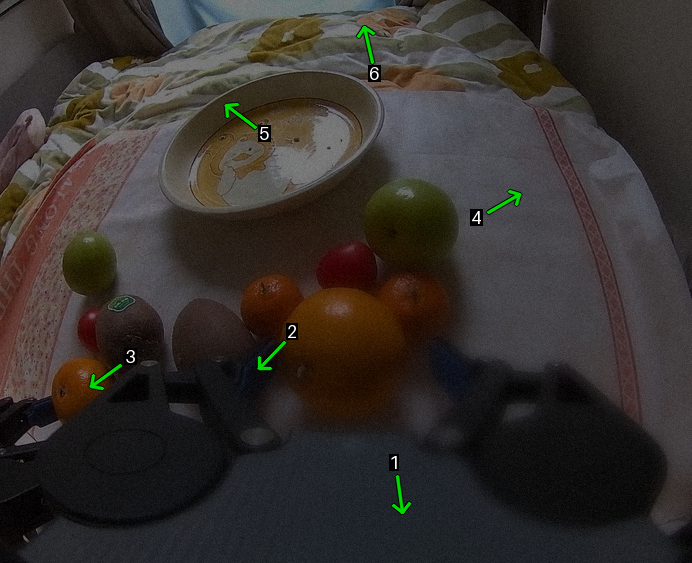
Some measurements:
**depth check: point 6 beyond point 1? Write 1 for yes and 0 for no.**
1

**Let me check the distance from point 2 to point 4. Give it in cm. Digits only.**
21.8

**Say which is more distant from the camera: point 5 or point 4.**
point 5

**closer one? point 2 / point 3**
point 2

